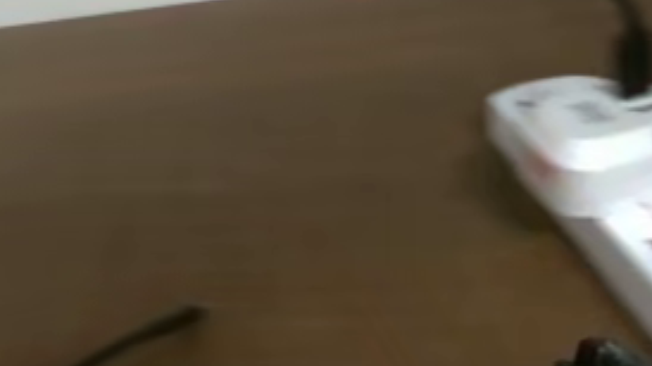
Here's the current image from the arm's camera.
So how far away from us is pixel (591,184) in this picture? Reply in plain English. Looks like 31.8 centimeters.
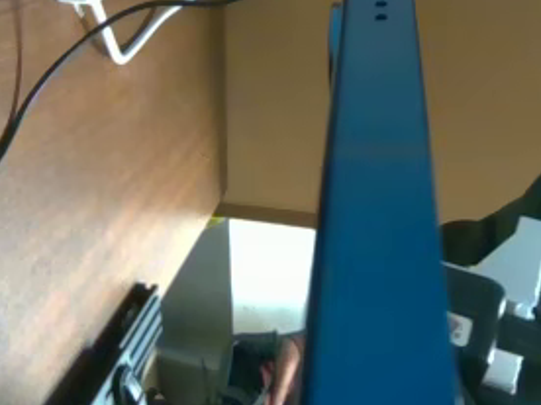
So how far away from us is pixel (165,44) in this picture? Reply in plain English. Looks like 70.9 centimeters.
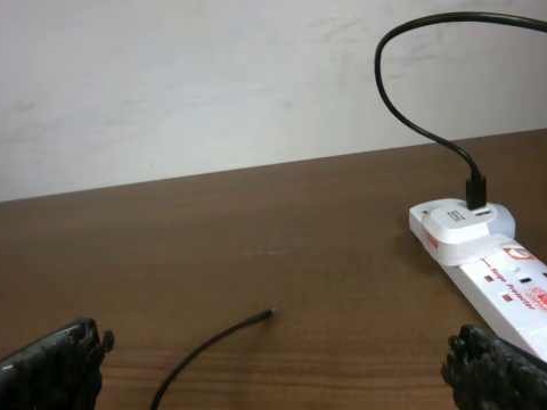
So how far away from us is pixel (283,384) in this picture? Reply in plain English. Looks like 27.3 centimeters.
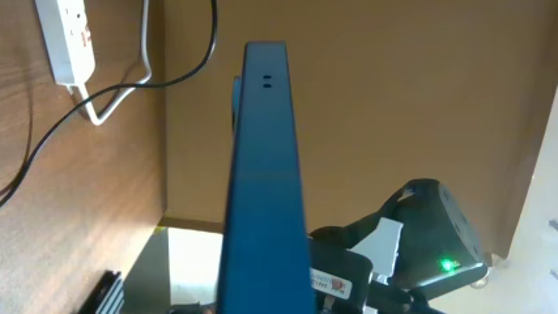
So how far away from us is pixel (486,51) in this picture? Reply in plain English. Looks like 80.9 centimeters.
